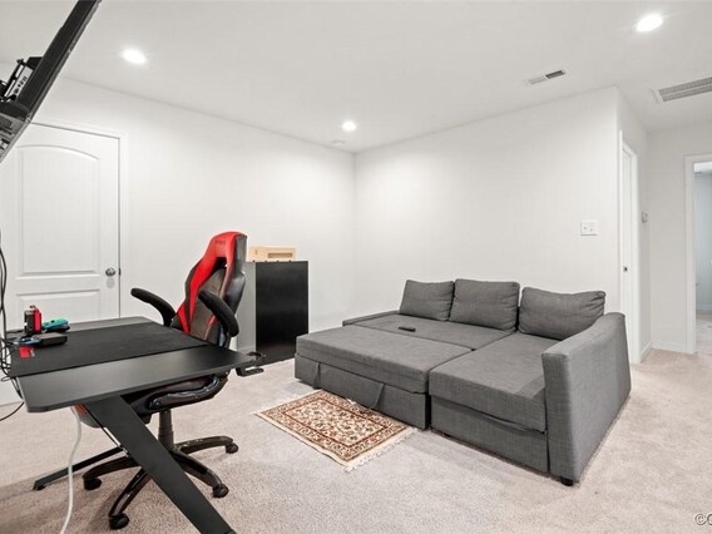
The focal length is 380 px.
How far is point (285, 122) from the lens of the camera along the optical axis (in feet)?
13.5

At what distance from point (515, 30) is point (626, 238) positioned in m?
2.46

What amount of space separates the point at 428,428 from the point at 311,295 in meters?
2.76

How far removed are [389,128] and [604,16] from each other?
2350 mm

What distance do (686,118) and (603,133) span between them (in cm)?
153

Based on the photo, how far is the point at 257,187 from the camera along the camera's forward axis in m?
4.32

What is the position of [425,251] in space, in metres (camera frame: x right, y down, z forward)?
(0.83, -0.18, 4.48)

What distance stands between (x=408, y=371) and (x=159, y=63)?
2.85 meters

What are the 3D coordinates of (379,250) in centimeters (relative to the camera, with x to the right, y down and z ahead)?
(31, -22, 502)

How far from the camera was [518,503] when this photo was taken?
1668mm

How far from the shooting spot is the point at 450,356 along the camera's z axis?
255cm

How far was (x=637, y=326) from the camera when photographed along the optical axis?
3643 millimetres

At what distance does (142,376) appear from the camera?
125 centimetres

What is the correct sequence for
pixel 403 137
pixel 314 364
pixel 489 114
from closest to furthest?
pixel 314 364
pixel 489 114
pixel 403 137

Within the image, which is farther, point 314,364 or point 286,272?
point 286,272

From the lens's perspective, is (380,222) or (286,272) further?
(380,222)

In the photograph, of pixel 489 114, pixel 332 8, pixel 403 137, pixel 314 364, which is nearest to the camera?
pixel 332 8

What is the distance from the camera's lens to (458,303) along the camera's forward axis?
12.0 feet

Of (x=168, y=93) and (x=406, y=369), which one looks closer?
(x=406, y=369)

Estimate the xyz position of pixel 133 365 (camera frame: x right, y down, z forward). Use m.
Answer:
(-0.79, 0.35, 1.38)

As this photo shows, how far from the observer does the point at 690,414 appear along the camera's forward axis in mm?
2487

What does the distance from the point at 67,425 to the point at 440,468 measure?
2.43m

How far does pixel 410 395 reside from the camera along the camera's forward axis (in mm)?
2390
